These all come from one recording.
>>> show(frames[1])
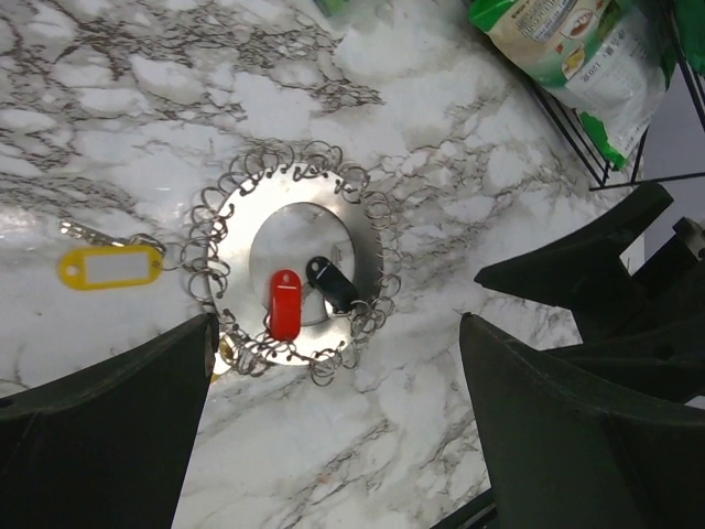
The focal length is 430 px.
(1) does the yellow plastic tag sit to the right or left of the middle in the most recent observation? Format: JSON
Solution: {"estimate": "left"}
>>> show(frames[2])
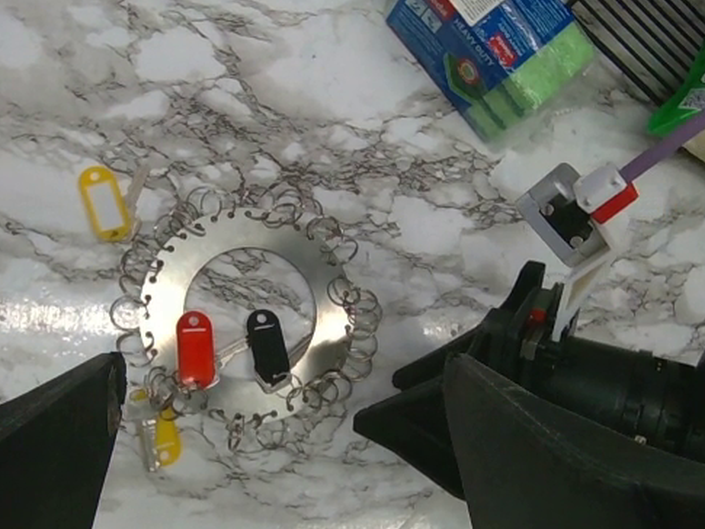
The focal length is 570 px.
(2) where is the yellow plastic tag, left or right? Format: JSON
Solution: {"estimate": "left"}
